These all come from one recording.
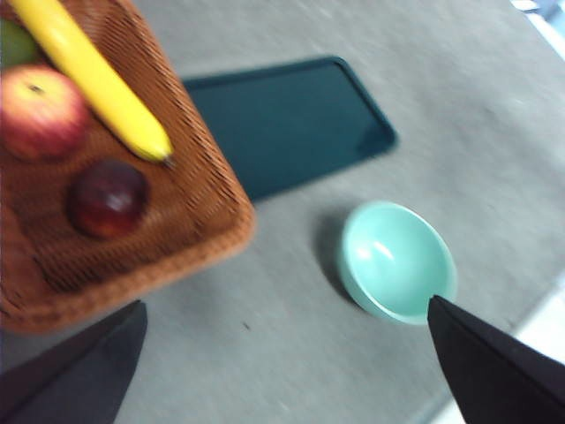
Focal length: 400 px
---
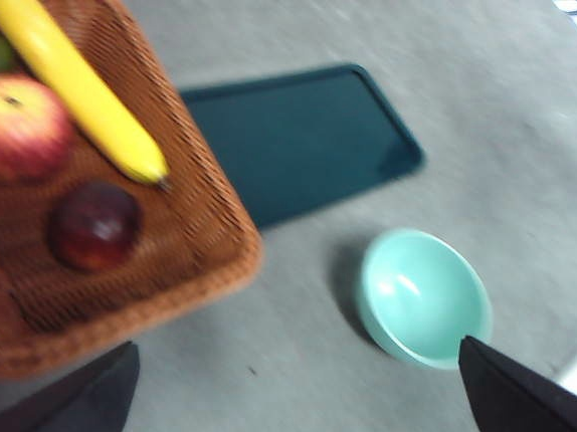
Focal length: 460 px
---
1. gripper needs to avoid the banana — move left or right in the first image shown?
right
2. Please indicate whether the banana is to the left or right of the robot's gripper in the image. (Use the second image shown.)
left
